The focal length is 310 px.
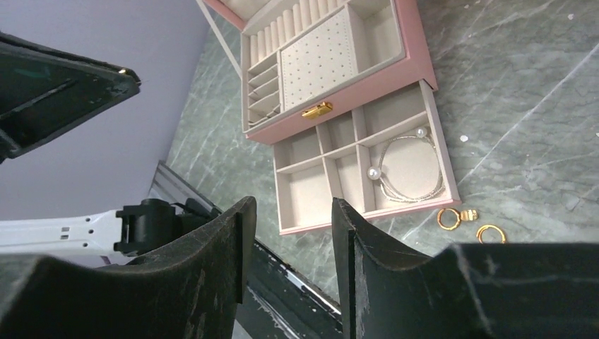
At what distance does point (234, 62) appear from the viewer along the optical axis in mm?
424

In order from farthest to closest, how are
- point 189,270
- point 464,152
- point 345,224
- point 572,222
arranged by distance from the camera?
point 464,152 → point 572,222 → point 345,224 → point 189,270

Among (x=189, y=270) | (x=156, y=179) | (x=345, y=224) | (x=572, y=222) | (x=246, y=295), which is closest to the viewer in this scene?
(x=189, y=270)

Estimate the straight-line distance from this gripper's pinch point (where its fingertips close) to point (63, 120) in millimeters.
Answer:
171

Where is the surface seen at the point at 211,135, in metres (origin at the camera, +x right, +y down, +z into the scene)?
(-0.189, -0.066, 0.618)

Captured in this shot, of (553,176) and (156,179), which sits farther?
(156,179)

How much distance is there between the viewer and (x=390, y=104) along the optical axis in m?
0.35

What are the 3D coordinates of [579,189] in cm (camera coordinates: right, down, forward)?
(21.6, 1.7, 23.9)

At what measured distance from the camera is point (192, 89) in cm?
70.7

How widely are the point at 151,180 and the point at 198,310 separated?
2.503 ft

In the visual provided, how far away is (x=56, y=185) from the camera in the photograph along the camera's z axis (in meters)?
0.62

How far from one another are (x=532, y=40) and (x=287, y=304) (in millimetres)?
402

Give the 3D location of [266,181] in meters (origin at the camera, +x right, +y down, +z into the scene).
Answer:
(-0.060, 0.021, 0.482)

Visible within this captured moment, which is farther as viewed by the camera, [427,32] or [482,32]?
[427,32]

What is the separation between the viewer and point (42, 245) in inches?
16.72

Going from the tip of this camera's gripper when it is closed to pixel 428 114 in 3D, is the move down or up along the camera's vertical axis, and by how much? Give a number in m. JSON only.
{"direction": "up", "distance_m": 0.070}

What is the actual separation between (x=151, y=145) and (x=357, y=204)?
56.8 cm

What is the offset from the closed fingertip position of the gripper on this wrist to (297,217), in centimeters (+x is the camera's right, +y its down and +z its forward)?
(-0.4, 4.8, 26.9)

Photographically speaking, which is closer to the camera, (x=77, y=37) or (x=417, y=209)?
(x=417, y=209)

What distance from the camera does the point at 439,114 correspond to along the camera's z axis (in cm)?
32.2

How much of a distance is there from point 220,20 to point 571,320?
0.77 meters

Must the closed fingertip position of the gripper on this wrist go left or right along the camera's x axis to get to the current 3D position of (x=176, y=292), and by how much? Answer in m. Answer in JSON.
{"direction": "left", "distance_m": 0.020}

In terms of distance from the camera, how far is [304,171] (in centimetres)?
42.2

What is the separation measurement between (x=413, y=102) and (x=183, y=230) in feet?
1.29

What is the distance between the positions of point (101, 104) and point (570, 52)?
373mm

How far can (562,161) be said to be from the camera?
0.814 feet

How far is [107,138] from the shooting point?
2.149ft
